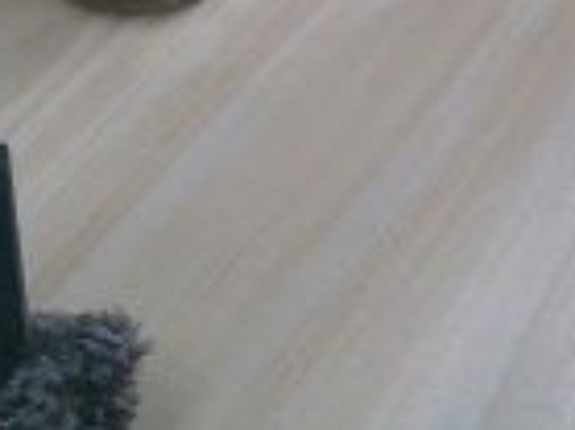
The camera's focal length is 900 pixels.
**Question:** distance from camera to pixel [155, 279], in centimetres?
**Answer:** 18.2 centimetres.

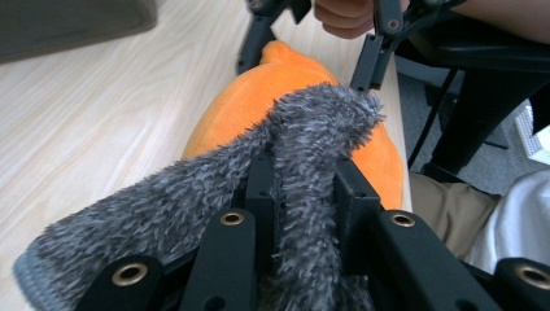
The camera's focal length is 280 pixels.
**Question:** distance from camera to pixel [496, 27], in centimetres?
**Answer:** 31.6 centimetres.

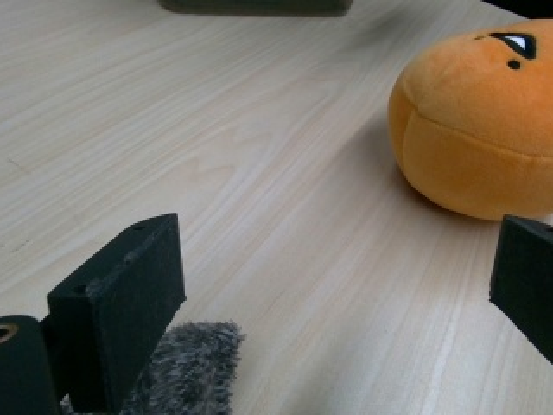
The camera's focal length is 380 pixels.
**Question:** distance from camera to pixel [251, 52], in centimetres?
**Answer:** 32.6 centimetres.

